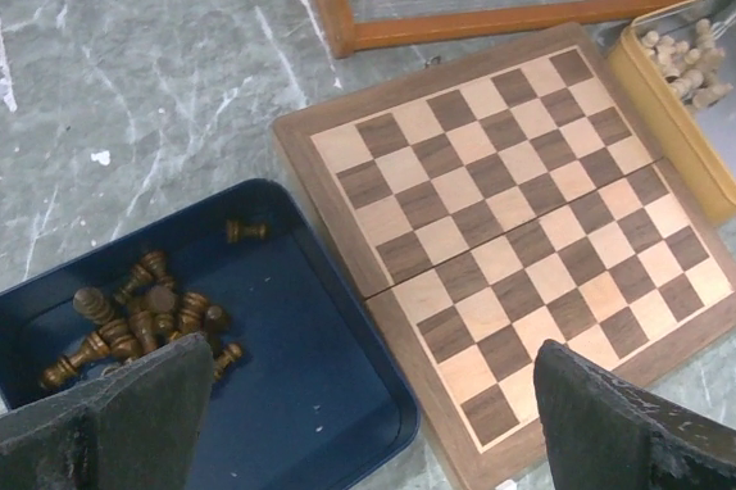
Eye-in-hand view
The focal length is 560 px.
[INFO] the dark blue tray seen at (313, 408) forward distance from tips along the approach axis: 8.2 centimetres
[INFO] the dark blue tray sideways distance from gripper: left: 4.6 centimetres
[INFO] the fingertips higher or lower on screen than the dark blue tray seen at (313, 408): higher
